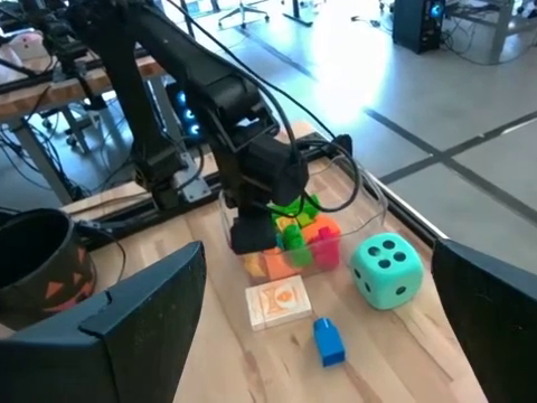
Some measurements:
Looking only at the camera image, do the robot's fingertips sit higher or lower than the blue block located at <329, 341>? The robot's fingertips are higher in the camera image.
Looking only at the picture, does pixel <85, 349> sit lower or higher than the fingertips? In the picture, pixel <85, 349> appears lower than the fingertips.
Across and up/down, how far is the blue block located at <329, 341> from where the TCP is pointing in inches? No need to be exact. Relative to where the gripper currently aims, the blue block located at <329, 341> lies 1 in to the right and 12 in down.
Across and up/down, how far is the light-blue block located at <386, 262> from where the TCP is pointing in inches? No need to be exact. Relative to where the gripper currently aims, the light-blue block located at <386, 262> lies 5 in to the right and 8 in down.
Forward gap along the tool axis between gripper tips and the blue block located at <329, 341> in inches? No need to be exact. The along-axis distance from the fingertips to the blue block located at <329, 341> works out to 11 in.
